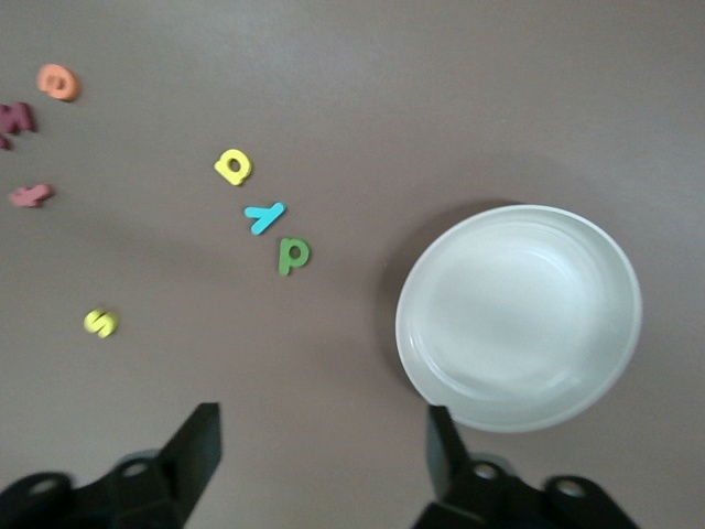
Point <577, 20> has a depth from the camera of 12.4 inches.
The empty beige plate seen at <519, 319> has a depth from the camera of 14.6 inches.
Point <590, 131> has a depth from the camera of 13.1 inches.
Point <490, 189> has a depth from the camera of 13.7 inches.
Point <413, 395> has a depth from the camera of 15.7 inches.
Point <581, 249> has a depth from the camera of 13.7 inches.
